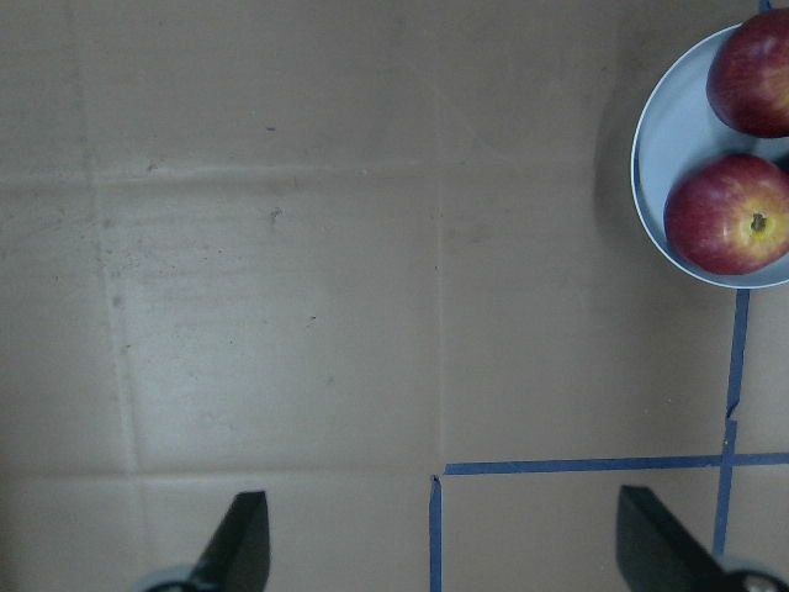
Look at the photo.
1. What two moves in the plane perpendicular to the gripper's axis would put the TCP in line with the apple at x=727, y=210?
19.4 cm to the right and 9.4 cm up
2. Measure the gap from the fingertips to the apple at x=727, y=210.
29.6 cm
